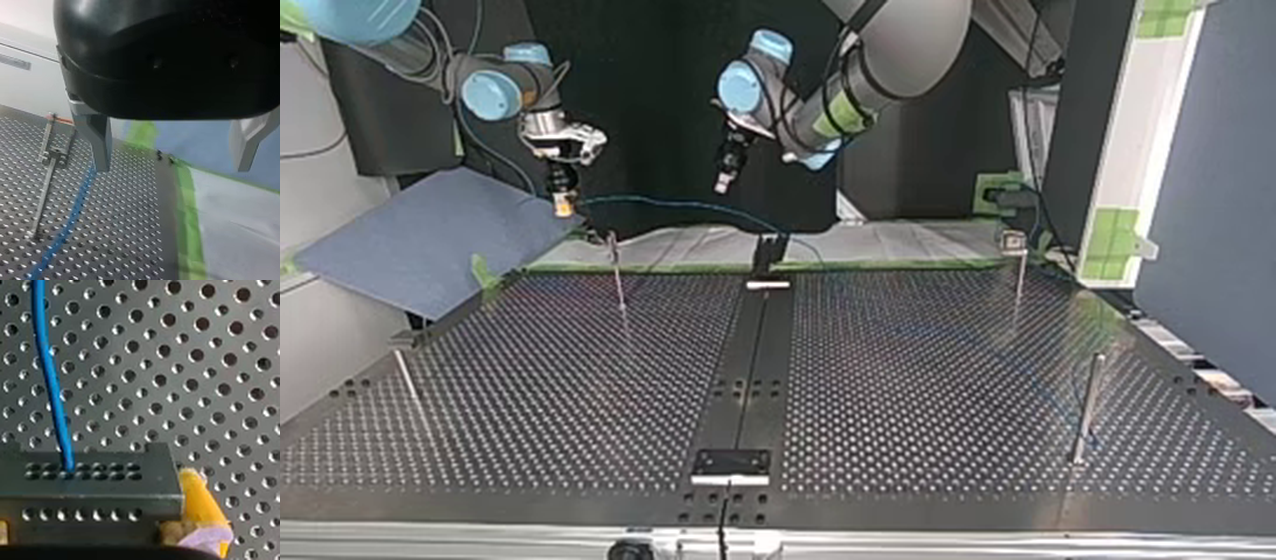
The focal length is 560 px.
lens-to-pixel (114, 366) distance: 14.1 inches
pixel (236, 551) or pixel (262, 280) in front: Pixel (262, 280)
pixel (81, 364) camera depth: 14.2 inches
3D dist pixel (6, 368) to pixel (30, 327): 1.3 inches
